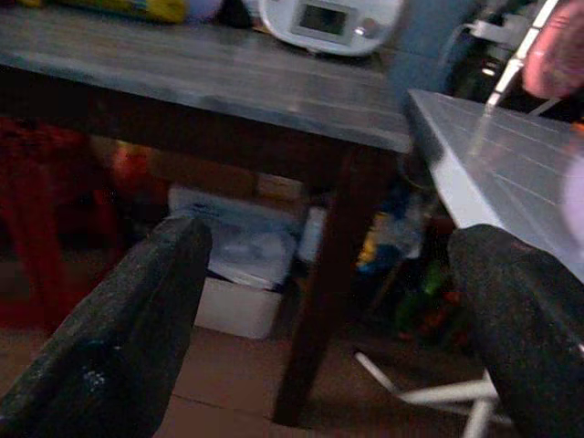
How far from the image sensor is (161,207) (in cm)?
109.7

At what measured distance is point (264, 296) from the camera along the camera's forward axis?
0.867 meters

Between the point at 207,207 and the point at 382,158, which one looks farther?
the point at 207,207

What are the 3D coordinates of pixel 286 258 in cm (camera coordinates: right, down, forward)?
(-1.4, 11.3, 90.4)

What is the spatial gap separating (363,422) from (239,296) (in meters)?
0.413

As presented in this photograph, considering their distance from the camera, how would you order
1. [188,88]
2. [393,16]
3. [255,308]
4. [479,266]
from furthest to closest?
[255,308] > [393,16] > [188,88] > [479,266]

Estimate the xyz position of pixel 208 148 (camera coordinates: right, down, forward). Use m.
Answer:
(-0.105, -0.081, 0.465)

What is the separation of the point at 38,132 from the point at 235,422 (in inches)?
30.51

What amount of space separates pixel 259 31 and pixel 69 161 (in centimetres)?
51.1

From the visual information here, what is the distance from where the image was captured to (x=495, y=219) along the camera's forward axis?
27.6cm

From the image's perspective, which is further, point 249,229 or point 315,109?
point 249,229

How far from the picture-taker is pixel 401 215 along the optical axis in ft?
2.760

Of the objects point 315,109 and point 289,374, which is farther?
point 289,374

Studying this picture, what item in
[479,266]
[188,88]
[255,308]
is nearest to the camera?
[479,266]

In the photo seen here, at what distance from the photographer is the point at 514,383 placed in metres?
0.073

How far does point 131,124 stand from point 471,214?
0.397 meters

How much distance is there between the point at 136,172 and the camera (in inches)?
41.38

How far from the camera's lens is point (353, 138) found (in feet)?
1.367

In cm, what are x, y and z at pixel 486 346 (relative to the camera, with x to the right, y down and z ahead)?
(4.4, 3.0, 8.2)

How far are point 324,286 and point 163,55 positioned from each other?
408 mm

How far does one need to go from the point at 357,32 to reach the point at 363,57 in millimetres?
82

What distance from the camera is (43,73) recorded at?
42.0 centimetres

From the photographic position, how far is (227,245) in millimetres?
899
